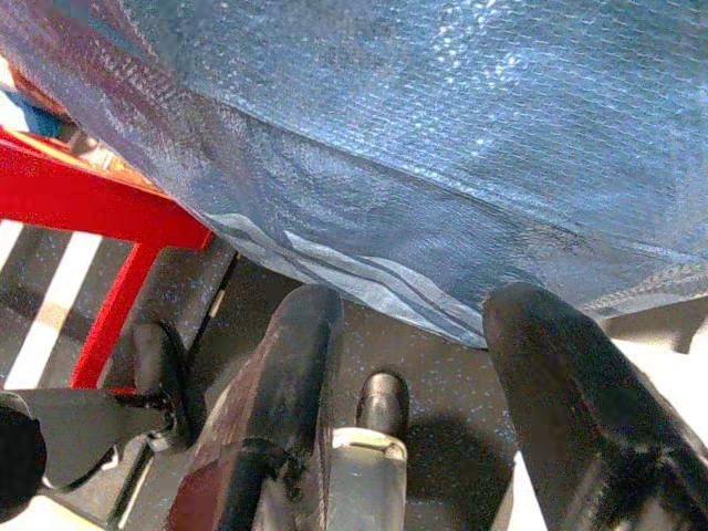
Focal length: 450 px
**Tell me if the point at x=29, y=419 is farther away than the point at x=660, y=237. (yes/no)**
yes

**What's the depth of the dark floor @ x=252, y=297 in this frame?**
around 669 mm

**Estimate how far the point at x=123, y=290 lies from the dark floor @ x=252, y=297 in the physical scene.**
around 176 mm

**Tell me if the point at x=429, y=297 is beyond 200 mm from the camera. (yes/no)**
yes

**Out of the point at x=123, y=290 and the point at x=689, y=37, which is closer in?**
the point at x=689, y=37

**Please report the distance between the lens and the point at x=38, y=252.**
around 714 mm

